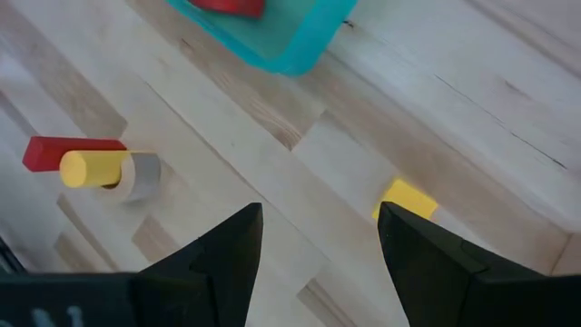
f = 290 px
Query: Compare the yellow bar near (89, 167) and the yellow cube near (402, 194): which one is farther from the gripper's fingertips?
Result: The yellow bar
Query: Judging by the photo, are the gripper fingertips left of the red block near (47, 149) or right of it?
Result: Right
